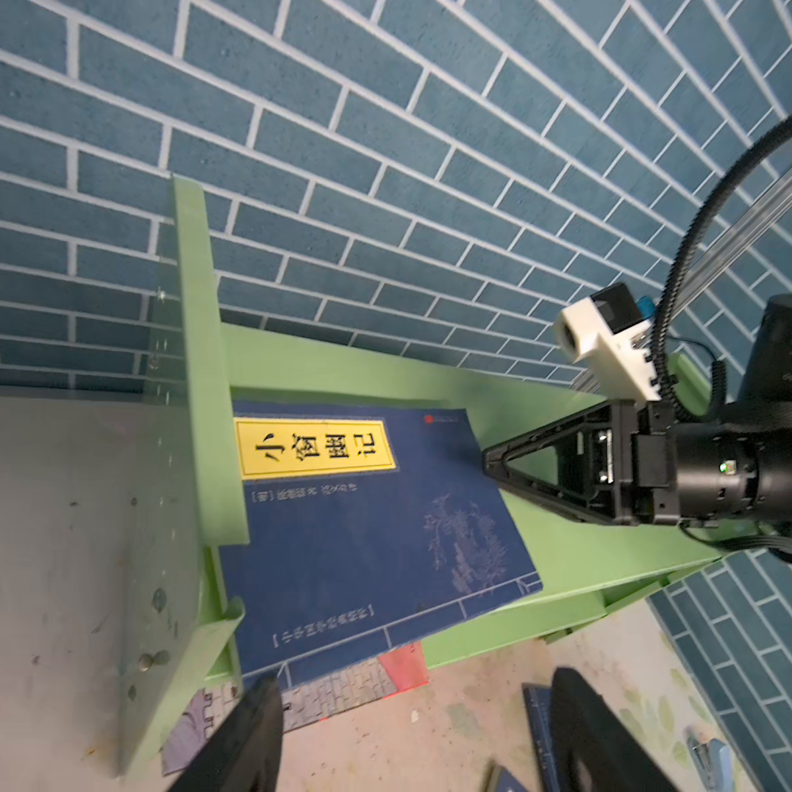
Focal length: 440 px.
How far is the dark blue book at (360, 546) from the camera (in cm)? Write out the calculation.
True span ≈ 12.6 cm
Opposite edges: (306, 406), (399, 645)
Span in the image = √((399 − 306)² + (645 − 406)²) = 256 px
Depth = focal length × true span / span in the image = 440 × 12.6 / 256 = 21.7 cm
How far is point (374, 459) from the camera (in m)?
0.260
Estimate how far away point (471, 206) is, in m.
0.522
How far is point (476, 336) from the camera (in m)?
0.721
